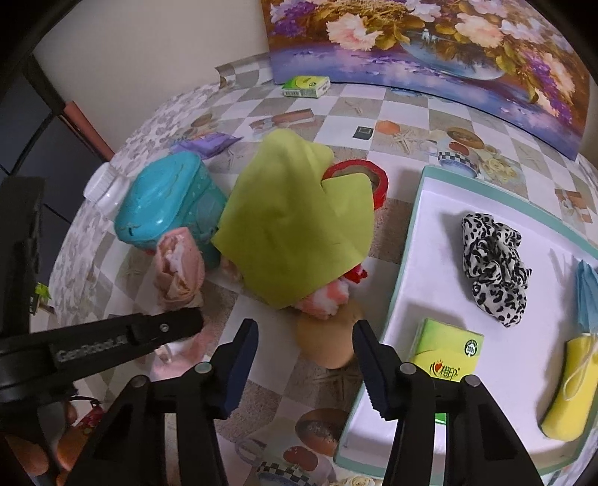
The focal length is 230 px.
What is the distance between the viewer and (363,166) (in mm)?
192

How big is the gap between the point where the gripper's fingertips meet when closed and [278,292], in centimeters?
3.6

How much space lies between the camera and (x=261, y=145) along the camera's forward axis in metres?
0.188

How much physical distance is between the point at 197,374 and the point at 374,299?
13.2 centimetres

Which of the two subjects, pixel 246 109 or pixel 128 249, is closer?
pixel 128 249

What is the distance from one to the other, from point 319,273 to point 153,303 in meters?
0.189

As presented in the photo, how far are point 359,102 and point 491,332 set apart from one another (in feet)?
1.051

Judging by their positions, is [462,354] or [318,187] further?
[318,187]

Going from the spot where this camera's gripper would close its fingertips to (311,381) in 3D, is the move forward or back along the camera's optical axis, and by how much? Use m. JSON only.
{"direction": "forward", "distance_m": 0.023}

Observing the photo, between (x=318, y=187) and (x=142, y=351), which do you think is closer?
(x=142, y=351)

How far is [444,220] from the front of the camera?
0.561 ft

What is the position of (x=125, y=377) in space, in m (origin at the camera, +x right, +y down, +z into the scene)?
(-0.207, 0.132, 0.183)

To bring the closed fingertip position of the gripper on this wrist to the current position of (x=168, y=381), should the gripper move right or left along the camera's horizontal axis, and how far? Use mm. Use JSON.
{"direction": "left", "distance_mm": 54}

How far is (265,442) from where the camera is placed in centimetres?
13.8

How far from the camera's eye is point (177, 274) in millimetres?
126

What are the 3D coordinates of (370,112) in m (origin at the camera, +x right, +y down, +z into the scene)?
(0.091, -0.201, 0.249)

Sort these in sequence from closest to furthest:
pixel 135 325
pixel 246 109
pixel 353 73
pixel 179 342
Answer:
pixel 135 325, pixel 179 342, pixel 353 73, pixel 246 109

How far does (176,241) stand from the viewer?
0.426 feet

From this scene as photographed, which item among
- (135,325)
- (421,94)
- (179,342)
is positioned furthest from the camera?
(421,94)

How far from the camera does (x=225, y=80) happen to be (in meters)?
0.397

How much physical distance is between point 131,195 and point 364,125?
0.266 m

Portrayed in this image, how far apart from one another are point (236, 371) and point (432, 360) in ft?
0.366

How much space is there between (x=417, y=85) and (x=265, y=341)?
1.330ft

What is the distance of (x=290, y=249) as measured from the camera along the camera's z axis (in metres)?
0.150

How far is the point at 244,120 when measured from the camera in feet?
0.996

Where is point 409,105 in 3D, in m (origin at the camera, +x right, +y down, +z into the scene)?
(0.150, -0.223, 0.243)

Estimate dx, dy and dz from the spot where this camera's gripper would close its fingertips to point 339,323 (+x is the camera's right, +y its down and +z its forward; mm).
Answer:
(23, 3, 17)
